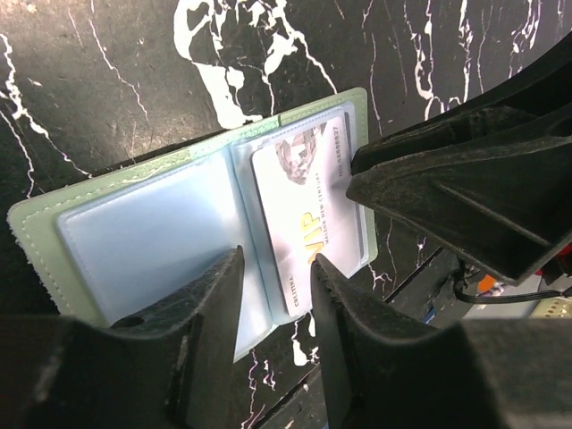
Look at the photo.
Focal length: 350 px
Please report the left/right offset of the card from the gripper. Tell me briefly.

Should be 1.2 cm right.

How far does the TCP still need to travel forward to reach the level of the card? Tell me briefly.

It's 3.2 cm.

